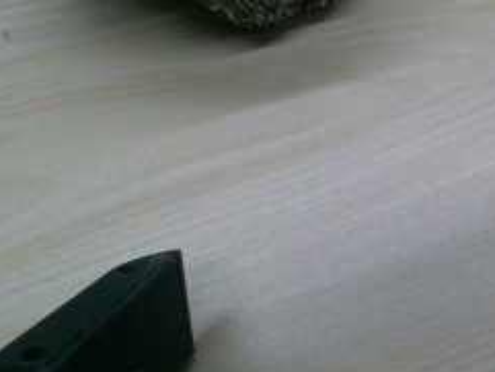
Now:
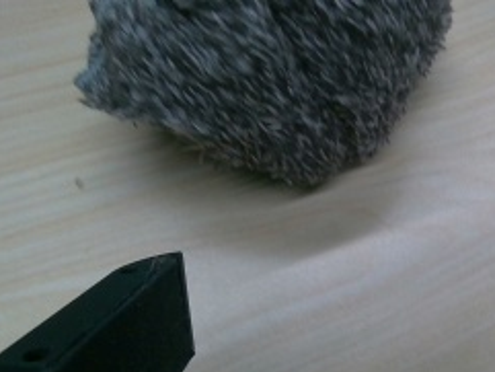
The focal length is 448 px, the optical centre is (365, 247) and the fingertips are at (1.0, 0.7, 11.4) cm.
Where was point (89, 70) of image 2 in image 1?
out of view
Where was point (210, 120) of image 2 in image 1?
out of view
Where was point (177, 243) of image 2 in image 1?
[107, 93]
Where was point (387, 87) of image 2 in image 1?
out of view
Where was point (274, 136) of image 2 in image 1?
out of view
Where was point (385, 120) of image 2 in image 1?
out of view
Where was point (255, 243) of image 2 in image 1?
[195, 93]
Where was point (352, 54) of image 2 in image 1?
out of view
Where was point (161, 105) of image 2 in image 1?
out of view
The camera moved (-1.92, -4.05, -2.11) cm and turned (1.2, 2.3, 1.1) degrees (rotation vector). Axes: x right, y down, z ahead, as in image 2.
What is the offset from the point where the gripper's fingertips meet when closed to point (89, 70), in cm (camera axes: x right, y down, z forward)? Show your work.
In image 1: out of view, so can't triangulate
Depth ≈ 12.8 cm
Right of the camera = (x - centre x) · depth / focal length = (89 - 365) · 12.8 / 448 = -7.9 cm
Down from the camera = (y - centre y) · depth / focal length = (70 - 247) · 12.8 / 448 = -5.1 cm
Offset = (right, down, depth) - fingertips = (-7.9, -5.1, 12.8) - (1.0, 0.7, 11.4) = (-8.9, -5.8, 1.4) cm
If I closed now, would that point be between the fingertips? no
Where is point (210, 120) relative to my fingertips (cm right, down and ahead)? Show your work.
In image 1: out of view, so can't triangulate
Depth ≈ 12.1 cm
Right of the camera = (x - centre x) · depth / focal length = (210 - 365) · 12.1 / 448 = -4.2 cm
Down from the camera = (y - centre y) · depth / focal length = (120 - 247) · 12.1 / 448 = -3.4 cm
Offset = (right, down, depth) - fingertips = (-4.2, -3.4, 12.1) - (1.0, 0.7, 11.4) = (-5.2, -4.1, 0.7) cm
If I closed now, would that point be between the fingertips? no
